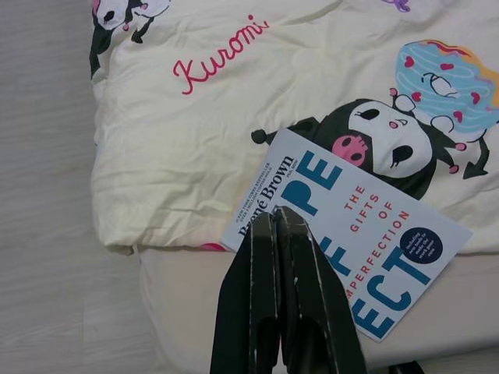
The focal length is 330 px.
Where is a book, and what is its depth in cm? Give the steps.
Pixel: (351, 241)
Opposite edges: (252, 184), (427, 288)
Apparent size = √((427 − 252)² + (288 − 184)²) = 204 px
Real size ≈ 19.0 cm
Depth = focal length × real size ÷ apparent size = 330 × 19.0 ÷ 204 = 30.7 cm
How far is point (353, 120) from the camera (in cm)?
36.5
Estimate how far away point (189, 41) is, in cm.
41.1
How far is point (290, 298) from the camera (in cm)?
7.1
